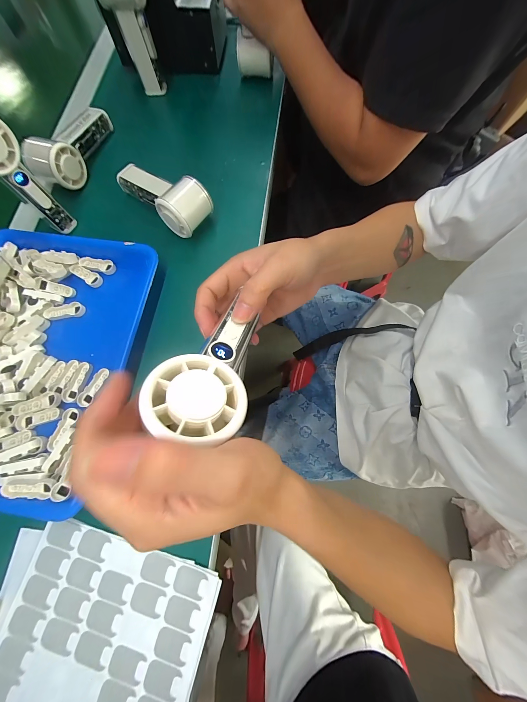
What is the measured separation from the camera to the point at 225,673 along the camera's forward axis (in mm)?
693

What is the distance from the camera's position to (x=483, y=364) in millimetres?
281

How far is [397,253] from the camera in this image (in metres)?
0.311

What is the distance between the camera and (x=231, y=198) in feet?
1.313

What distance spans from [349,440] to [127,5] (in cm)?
73.6

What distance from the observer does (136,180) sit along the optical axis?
0.364 meters

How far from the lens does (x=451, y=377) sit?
1.031 ft

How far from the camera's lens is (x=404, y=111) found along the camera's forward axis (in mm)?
309

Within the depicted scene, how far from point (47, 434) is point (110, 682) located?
250 mm

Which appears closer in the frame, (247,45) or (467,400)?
(467,400)

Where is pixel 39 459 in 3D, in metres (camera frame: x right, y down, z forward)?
(-0.250, 0.121, 0.280)

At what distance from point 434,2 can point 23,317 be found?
582mm

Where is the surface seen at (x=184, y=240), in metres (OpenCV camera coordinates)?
(-0.115, -0.161, 0.365)

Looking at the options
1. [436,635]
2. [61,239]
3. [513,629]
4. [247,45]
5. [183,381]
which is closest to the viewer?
[183,381]

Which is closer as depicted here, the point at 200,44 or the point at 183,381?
the point at 183,381

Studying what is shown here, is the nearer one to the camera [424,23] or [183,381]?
[183,381]

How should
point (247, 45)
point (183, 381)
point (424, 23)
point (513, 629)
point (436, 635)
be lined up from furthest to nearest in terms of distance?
point (247, 45) > point (424, 23) > point (436, 635) > point (513, 629) > point (183, 381)

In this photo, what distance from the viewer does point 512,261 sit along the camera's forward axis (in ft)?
0.809

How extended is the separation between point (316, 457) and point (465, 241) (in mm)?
381

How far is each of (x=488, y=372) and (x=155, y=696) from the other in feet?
1.503

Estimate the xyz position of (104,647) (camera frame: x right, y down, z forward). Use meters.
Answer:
(-0.155, 0.288, 0.244)

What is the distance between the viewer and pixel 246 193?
1.328 feet

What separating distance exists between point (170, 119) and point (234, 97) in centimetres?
12.5
